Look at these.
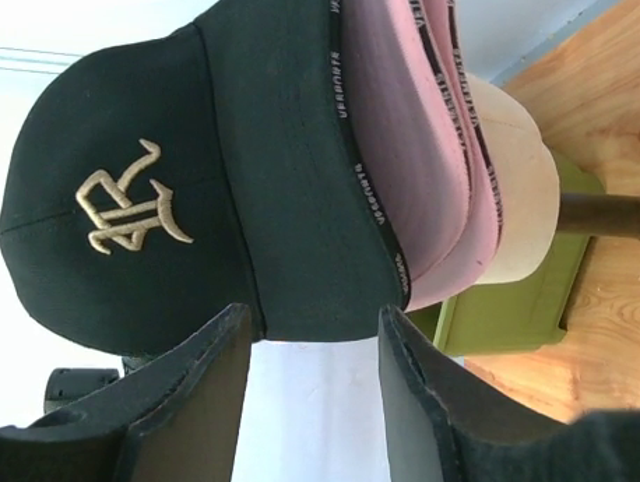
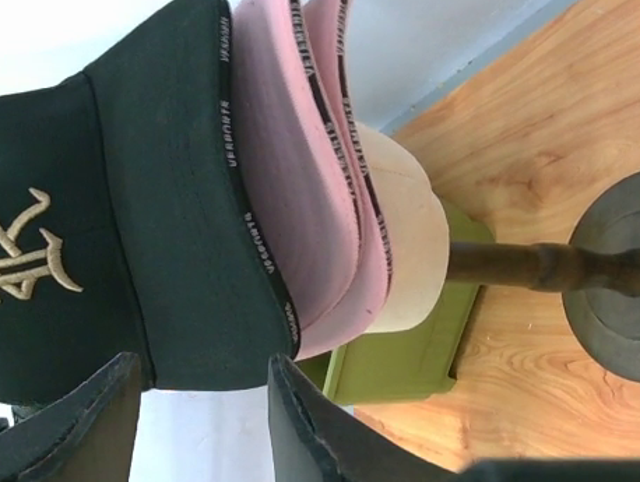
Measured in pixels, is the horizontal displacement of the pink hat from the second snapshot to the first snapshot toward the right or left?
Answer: Right.
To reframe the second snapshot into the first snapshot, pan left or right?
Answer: Left.
